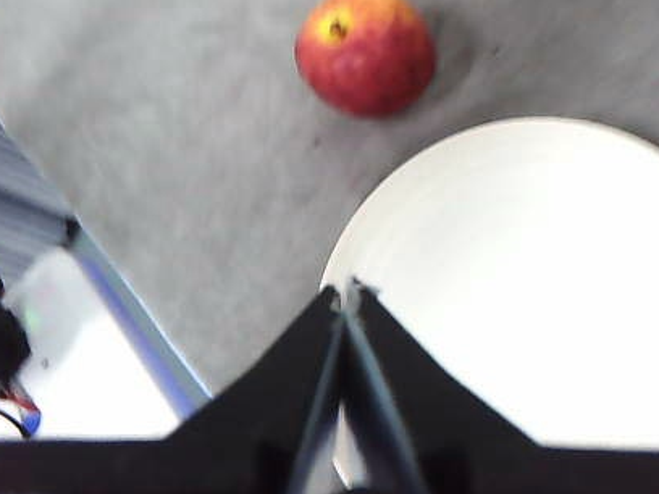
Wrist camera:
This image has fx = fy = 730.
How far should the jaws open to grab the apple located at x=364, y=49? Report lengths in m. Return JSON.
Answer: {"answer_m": 0.074}
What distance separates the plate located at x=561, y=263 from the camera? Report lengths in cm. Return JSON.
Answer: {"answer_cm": 34.3}
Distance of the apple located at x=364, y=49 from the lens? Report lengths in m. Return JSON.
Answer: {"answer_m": 0.378}
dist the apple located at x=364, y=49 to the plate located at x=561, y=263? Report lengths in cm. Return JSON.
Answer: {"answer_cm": 14.5}
